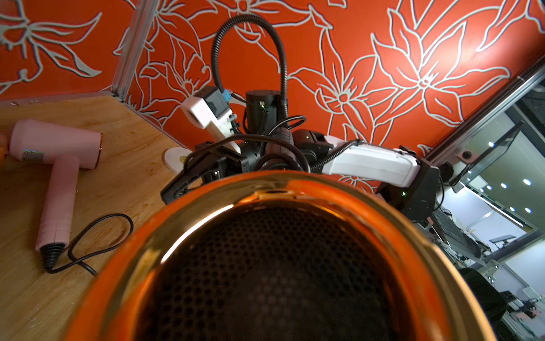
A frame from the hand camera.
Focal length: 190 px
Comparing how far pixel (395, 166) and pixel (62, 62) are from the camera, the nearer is pixel (395, 166).
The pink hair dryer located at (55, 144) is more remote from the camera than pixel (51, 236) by 6.5 centimeters.
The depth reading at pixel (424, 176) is 35.5 centimeters.
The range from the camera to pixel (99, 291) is 5.3 centimeters.
